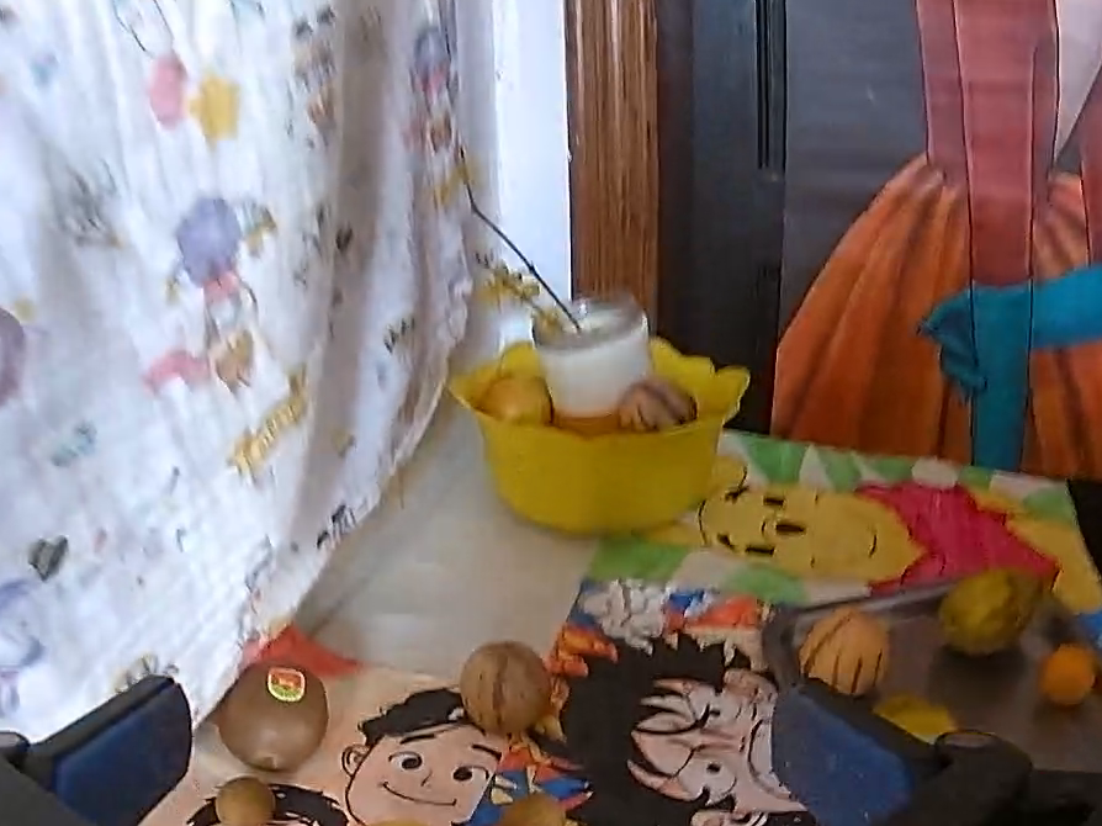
1. Suppose a depth sensor read the poster as exactly as far away as the walnut, and the reading for the walnut was accurate. Was the reading for the poster too low or too high?
Too low
2. If a text caption were centered exactly between the walnut and the yellow-green fruit seen at (986, 608), on which side of the caption would the walnut be: right or left?
Left
3. Tearing strips off a print of this image starting at its top, which of the walnut or the poster is torn away first?
The poster
4. Is it true or false that the white jar lies on the side of the poster opposite the left?
False
5. In a nearest-first ordering of the walnut and the poster by distance from the camera, would placing the poster second be correct or wrong?
Correct
6. If a card slides sideways across the lens and the walnut is still visible after the yellow-green fruit seen at (986, 608) is hidden, which side did the card come from, right or left?
Right
